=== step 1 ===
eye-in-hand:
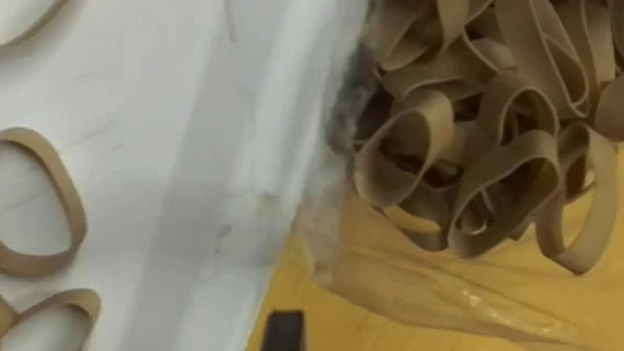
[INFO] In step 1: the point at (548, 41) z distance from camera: 27.8 centimeters
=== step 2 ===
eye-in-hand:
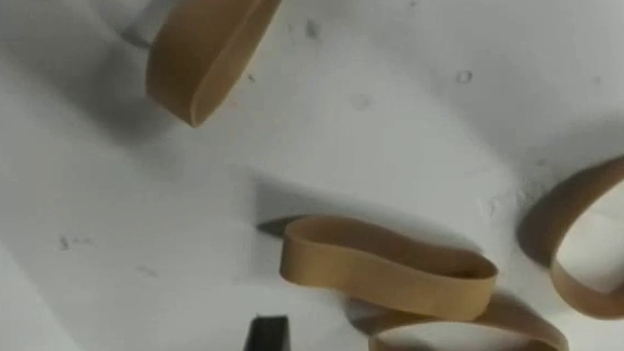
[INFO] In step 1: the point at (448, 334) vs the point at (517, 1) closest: the point at (517, 1)
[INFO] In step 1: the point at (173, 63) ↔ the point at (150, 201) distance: 4.9 centimeters
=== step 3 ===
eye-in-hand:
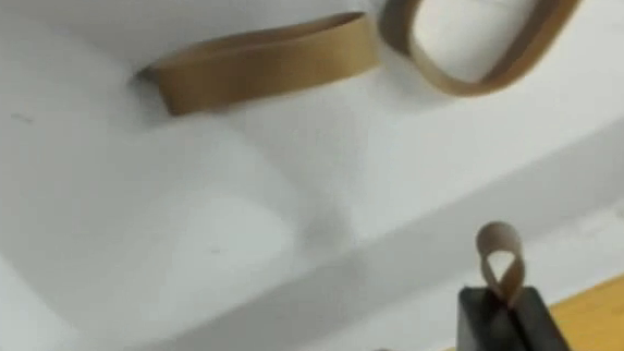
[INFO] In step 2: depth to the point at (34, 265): 23.5 centimeters
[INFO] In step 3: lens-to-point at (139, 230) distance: 24.0 centimeters
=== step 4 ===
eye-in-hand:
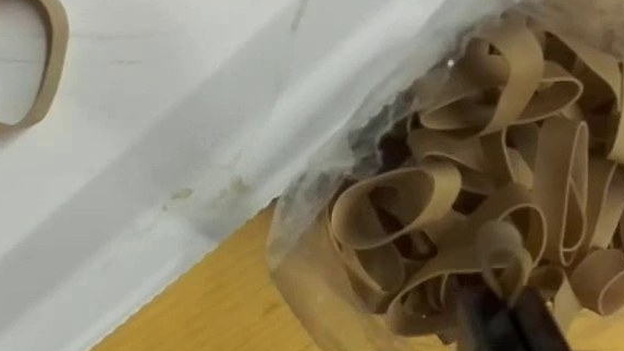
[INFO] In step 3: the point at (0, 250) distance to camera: 24.8 centimeters
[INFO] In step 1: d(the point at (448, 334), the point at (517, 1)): 25.4 centimeters
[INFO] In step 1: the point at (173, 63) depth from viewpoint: 26.4 centimeters
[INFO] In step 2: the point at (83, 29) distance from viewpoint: 20.5 centimeters
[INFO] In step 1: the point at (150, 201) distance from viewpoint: 27.9 centimeters
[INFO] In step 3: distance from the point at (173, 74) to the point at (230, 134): 2.6 centimeters
